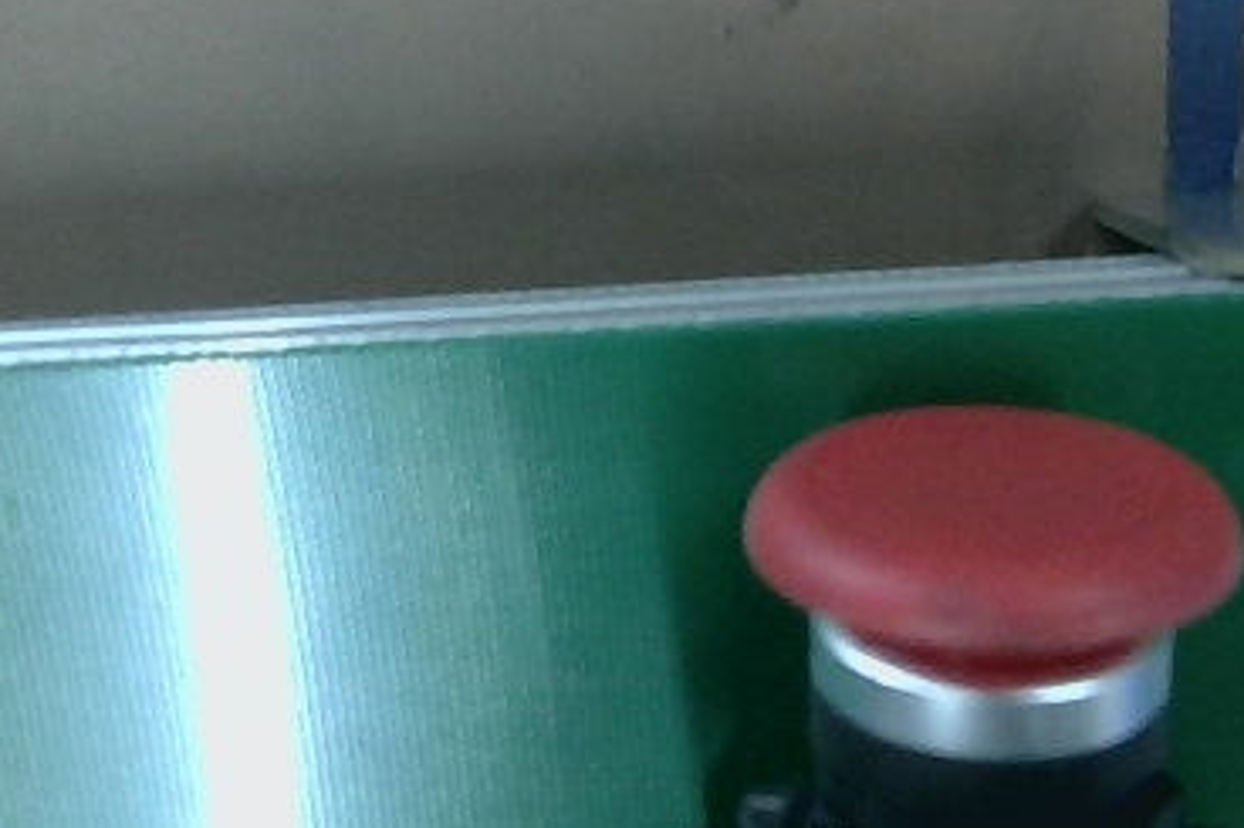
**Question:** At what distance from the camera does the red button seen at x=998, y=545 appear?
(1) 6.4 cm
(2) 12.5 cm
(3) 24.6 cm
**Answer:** 2

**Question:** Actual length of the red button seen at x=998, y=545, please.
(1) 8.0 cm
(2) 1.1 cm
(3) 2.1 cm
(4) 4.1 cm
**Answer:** 4

